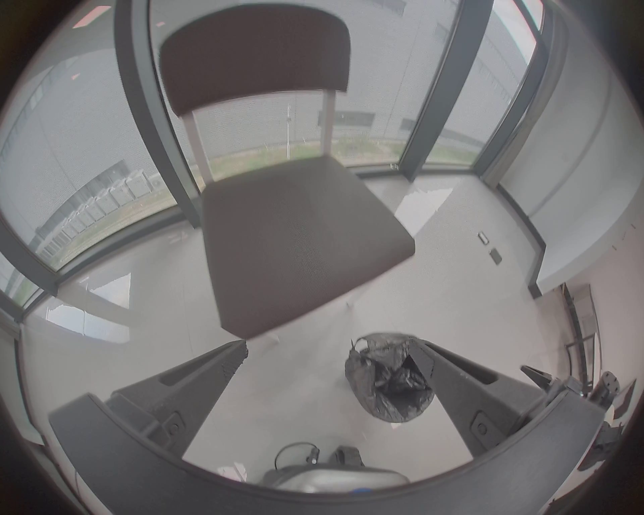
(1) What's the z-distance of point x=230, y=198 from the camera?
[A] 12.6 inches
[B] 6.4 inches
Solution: [A] 12.6 inches
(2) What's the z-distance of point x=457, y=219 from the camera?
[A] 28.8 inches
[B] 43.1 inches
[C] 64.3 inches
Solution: [B] 43.1 inches
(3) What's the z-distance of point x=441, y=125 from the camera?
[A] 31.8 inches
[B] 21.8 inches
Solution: [A] 31.8 inches
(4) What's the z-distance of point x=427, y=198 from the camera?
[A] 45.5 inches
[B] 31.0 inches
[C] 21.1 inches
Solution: [A] 45.5 inches
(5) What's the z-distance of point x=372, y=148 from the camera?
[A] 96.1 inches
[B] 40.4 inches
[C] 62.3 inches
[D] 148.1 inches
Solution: [B] 40.4 inches
